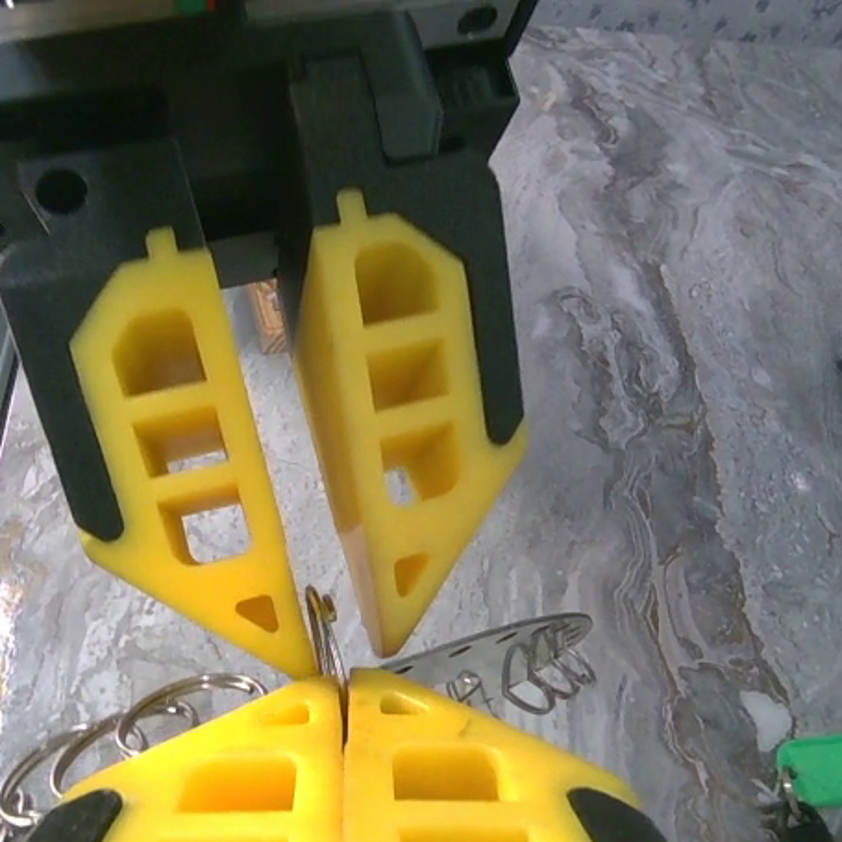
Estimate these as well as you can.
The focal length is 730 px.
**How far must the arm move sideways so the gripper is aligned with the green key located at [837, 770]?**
17.8 centimeters right

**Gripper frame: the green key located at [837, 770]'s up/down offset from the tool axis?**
14.4 centimeters down

